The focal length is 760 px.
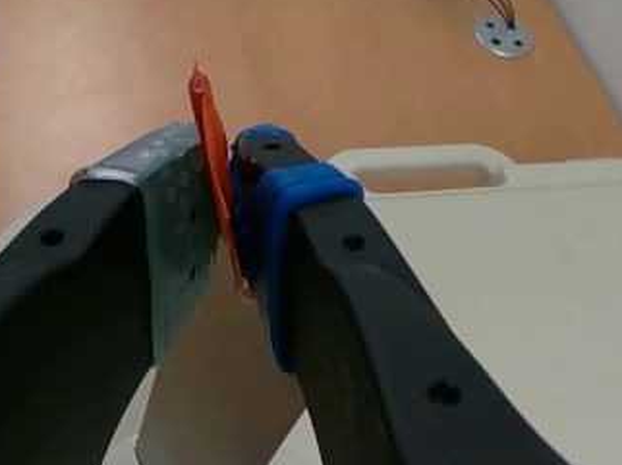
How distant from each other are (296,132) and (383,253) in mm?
675

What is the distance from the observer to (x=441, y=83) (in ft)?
2.73

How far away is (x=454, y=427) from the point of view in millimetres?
64

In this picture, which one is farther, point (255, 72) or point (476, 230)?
point (255, 72)

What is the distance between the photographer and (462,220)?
463 millimetres

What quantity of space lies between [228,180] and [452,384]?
0.06 metres

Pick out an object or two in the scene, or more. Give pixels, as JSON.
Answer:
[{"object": "plate", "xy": [221, 452]}, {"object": "handle", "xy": [201, 128]}]

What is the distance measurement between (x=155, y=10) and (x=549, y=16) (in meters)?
0.49

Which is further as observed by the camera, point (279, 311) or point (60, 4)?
point (60, 4)

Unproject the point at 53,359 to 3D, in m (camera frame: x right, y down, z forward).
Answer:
(-0.028, 0.014, 0.084)

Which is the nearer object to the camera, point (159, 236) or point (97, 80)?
point (159, 236)

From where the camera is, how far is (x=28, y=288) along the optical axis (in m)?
0.08

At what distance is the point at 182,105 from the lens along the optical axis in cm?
74.3

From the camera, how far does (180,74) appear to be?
76.4cm

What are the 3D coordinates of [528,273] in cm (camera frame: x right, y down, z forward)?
(12.8, 2.3, 45.4)

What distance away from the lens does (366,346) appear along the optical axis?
0.07m

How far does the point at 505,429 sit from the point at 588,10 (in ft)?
3.08

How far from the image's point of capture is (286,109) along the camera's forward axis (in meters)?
0.77
